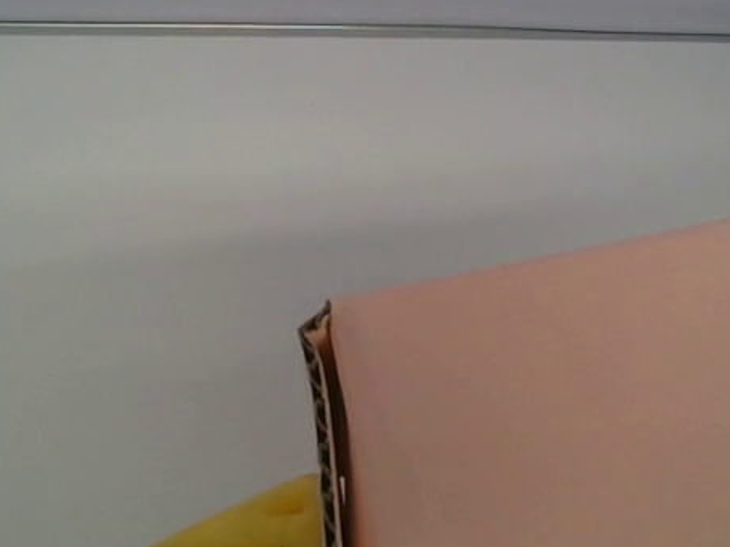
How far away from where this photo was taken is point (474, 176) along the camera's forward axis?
413 millimetres

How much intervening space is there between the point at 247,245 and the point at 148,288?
0.191 feet

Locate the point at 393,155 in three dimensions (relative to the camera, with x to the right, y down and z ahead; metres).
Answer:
(0.018, -0.077, 0.411)

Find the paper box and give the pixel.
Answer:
(599, 453)

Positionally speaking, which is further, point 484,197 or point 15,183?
point 484,197

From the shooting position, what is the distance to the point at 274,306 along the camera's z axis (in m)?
0.316

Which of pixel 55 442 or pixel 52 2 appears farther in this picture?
pixel 52 2

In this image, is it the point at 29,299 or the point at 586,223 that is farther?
the point at 586,223

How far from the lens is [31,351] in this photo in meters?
0.274

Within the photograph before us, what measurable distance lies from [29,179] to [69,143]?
0.036 meters

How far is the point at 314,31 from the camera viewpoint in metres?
0.490

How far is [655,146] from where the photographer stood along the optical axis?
47.9 cm

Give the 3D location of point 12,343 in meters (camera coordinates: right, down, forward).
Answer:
(-0.159, 0.031, 0.274)

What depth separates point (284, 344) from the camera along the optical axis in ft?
0.993

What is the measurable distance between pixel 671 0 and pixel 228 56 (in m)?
0.417

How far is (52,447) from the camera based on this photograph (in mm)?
249

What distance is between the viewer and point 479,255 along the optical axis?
1.207 ft

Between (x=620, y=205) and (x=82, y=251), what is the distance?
33.5cm
